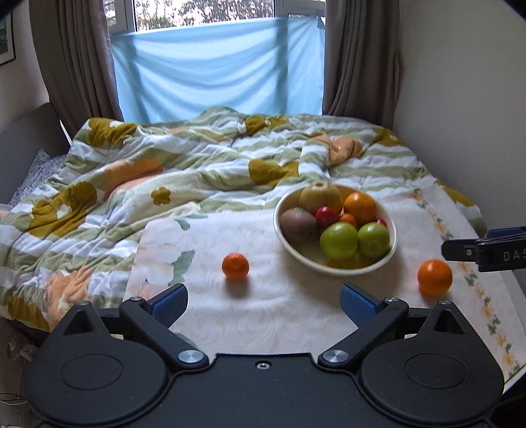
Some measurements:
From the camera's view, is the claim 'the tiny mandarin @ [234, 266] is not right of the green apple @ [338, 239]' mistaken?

no

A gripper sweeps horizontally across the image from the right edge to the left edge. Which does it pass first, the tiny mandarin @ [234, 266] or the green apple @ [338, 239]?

the green apple

